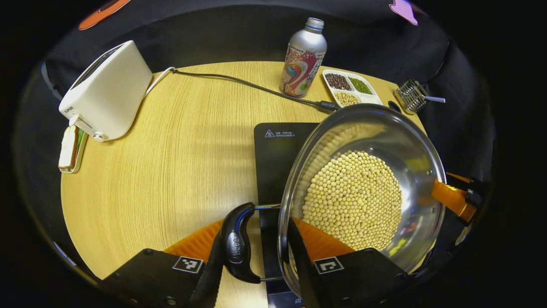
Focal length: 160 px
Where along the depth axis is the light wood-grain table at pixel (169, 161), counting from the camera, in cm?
About 19.8 cm from the camera.
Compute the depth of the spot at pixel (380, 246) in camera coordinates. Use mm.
About 147 mm from the camera.
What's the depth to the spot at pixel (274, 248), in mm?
Depth: 156 mm.
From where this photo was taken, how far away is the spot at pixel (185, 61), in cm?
Close to 29.7 cm.
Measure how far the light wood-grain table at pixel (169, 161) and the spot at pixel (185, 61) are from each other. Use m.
The distance is about 0.303 m.
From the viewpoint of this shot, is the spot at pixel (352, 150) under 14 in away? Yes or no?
yes
